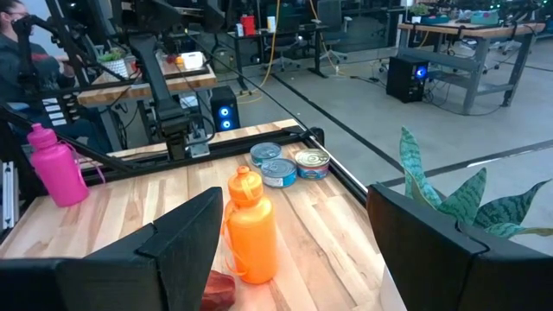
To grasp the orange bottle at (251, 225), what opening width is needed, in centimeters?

Looks like 7 centimeters.

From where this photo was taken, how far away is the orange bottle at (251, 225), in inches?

I'd say 15 inches.

